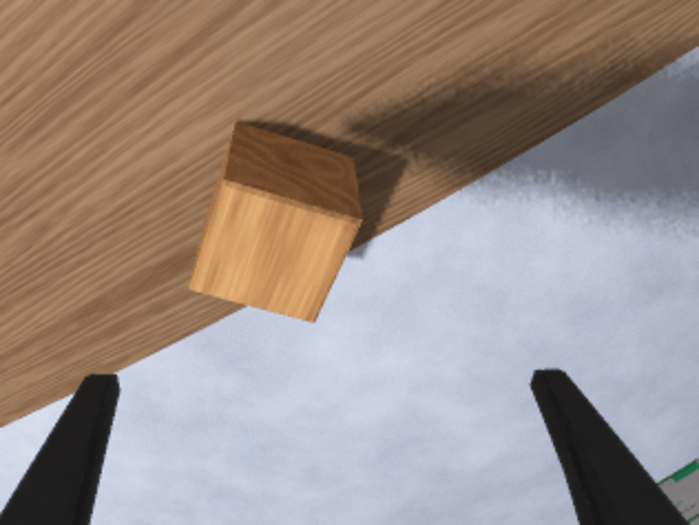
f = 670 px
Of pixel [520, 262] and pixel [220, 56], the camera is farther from pixel [520, 262].
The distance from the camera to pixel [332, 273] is 19.2 centimetres.
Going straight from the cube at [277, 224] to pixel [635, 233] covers 14.3 centimetres.
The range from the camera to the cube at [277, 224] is 18.2 centimetres.
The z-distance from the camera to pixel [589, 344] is 27.5 centimetres.
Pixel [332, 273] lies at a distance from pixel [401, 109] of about 5.7 centimetres.
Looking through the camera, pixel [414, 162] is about 21.7 centimetres away.
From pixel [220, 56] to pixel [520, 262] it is 13.2 centimetres.
